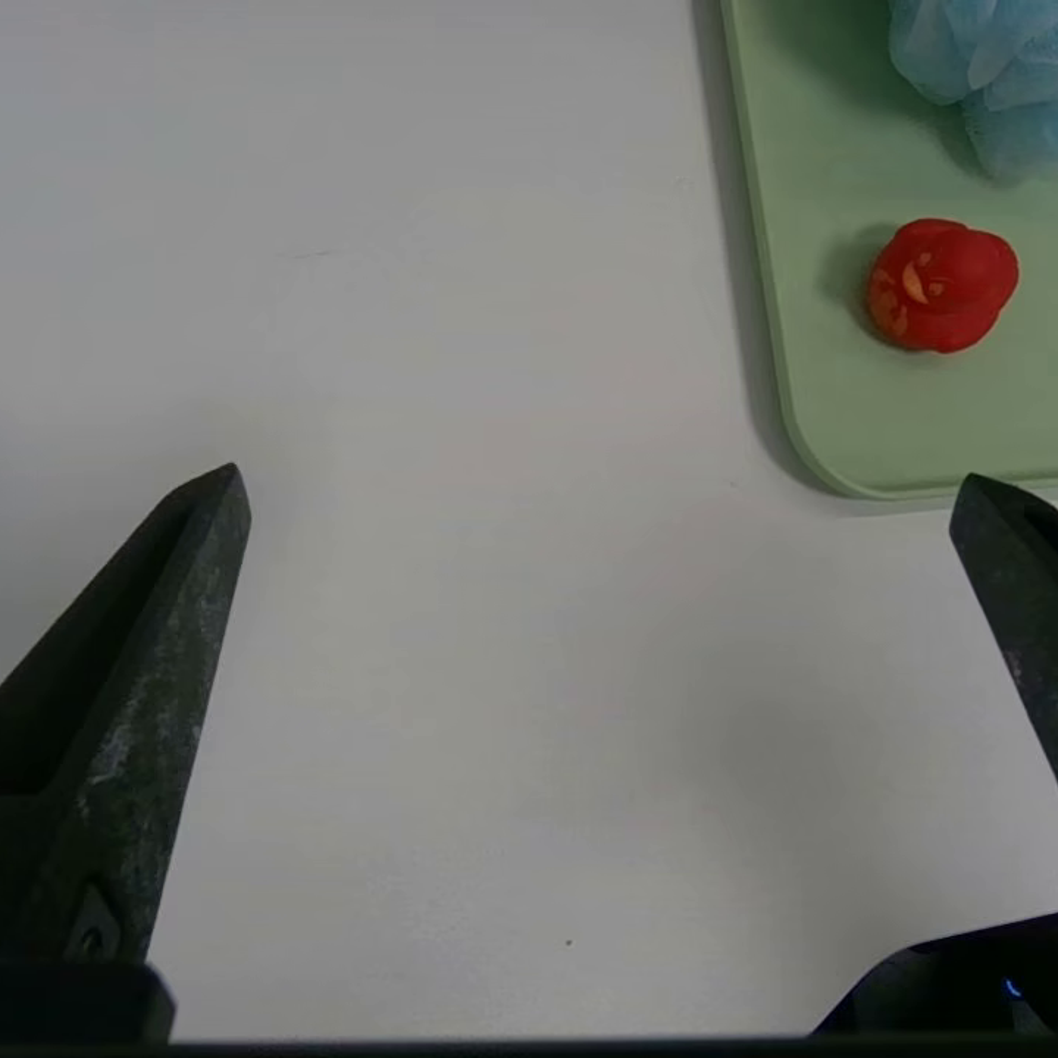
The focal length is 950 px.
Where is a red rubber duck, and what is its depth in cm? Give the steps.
Location: (945, 276)
Edges: (873, 266), (1002, 308)
Size in the image = sqrt((1002 - 873)**2 + (308 - 266)**2) = 136 px
Actual size ~ 4.5 cm
Distance = focal length * actual size / size in the image = 950 * 4.5 / 136 = 31.4 cm
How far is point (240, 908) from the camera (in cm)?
26.0
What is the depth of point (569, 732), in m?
0.287
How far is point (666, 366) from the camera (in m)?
0.312
